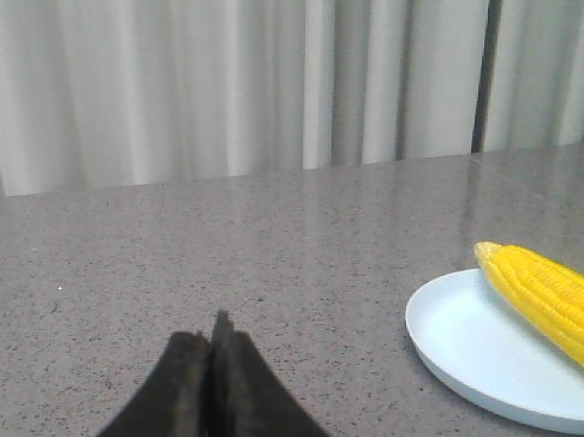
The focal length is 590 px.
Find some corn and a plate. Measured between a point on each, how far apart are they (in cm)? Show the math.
Corn: at (552, 295), depth: about 41.3 cm
Plate: at (474, 341), depth: about 43.5 cm
Offset across the image: about 5.7 cm
Depth offset = 43.5 - 41.3 = 2.2 cm
Total distance = sqrt(offset across the image^2 + depth offset^2) = sqrt(5.7^2 + 2.2^2) = 6.1 cm
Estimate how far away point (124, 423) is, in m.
0.082
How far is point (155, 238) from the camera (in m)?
0.649
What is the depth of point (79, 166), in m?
0.823
